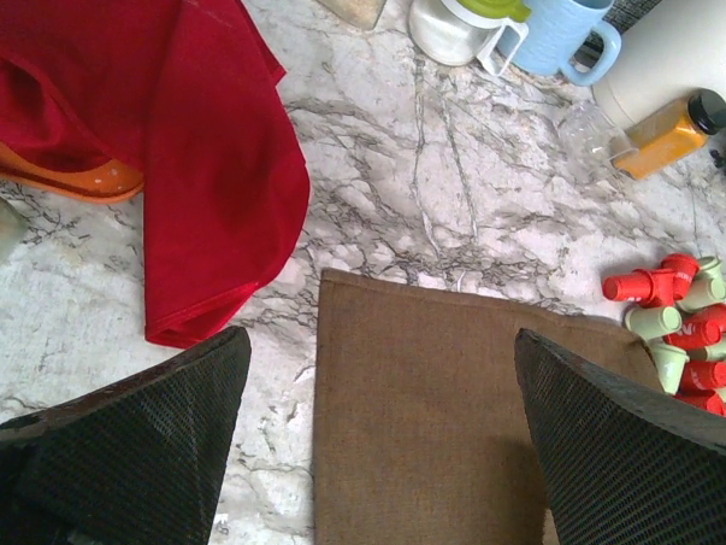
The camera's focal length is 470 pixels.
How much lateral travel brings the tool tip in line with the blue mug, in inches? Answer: 7.0 inches to the right, approximately.
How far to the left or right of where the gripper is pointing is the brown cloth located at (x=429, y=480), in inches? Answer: I'd say 1.6 inches to the right.
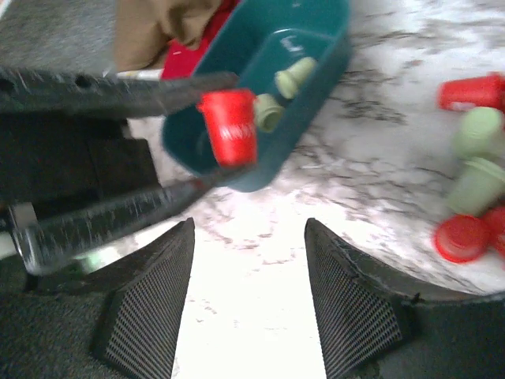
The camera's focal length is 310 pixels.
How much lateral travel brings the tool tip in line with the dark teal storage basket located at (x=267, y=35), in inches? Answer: 0.9 inches to the right, approximately.
